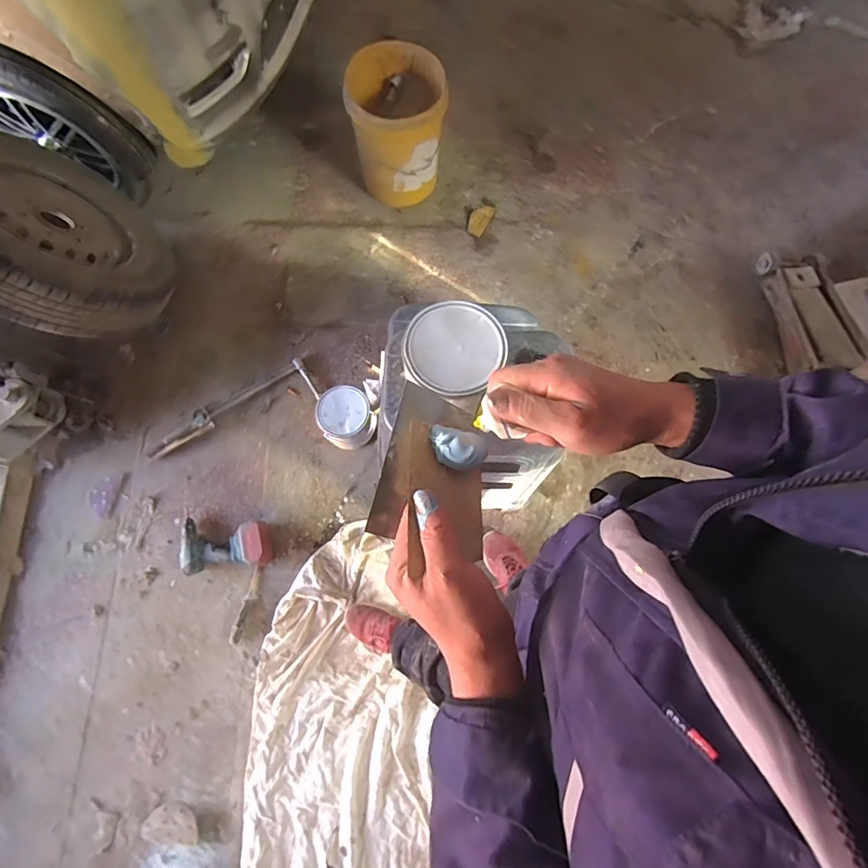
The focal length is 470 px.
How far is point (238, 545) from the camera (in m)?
1.321
